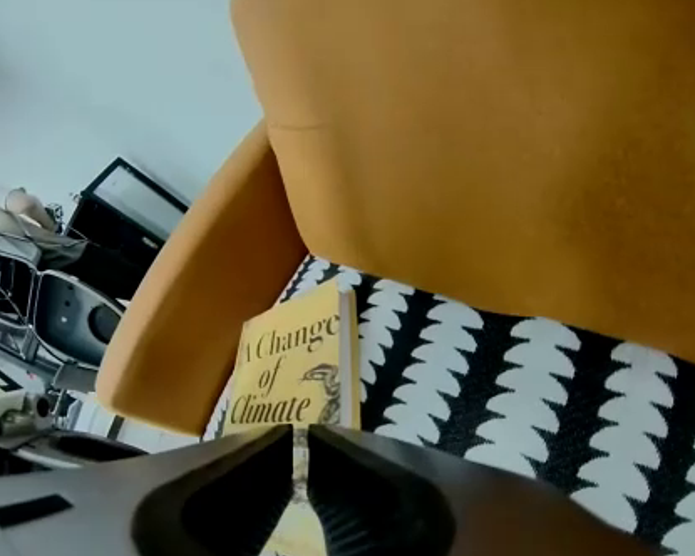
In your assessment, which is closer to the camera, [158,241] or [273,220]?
[273,220]

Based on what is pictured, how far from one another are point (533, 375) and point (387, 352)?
10.8cm

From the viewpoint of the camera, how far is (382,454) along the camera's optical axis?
70 millimetres

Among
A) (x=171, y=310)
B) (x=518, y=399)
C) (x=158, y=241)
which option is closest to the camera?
(x=518, y=399)

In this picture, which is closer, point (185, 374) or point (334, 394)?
point (334, 394)

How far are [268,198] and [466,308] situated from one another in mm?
296

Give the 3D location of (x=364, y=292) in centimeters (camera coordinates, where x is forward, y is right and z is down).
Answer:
(26.0, 1.7, 1.4)

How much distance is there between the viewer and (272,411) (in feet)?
0.668

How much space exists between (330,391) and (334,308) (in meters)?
0.075

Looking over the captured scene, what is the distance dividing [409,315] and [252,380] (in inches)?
6.84

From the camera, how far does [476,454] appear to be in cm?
13.0

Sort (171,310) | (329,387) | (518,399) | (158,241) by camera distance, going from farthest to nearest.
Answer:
(158,241) → (171,310) → (329,387) → (518,399)

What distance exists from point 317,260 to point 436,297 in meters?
0.189

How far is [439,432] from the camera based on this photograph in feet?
0.490

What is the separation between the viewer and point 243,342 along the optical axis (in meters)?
0.292

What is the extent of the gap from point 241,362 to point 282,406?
101 mm

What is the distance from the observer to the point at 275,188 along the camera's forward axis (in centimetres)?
35.3

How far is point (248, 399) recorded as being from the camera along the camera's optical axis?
23.0 cm

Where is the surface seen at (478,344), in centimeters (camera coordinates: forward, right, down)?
(16.8, 9.2, 4.5)

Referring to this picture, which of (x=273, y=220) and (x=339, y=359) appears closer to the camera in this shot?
(x=339, y=359)

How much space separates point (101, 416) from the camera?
44.58 inches

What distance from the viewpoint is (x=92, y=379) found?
83.4cm

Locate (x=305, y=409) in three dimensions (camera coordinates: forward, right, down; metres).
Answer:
(0.186, -0.031, 0.105)
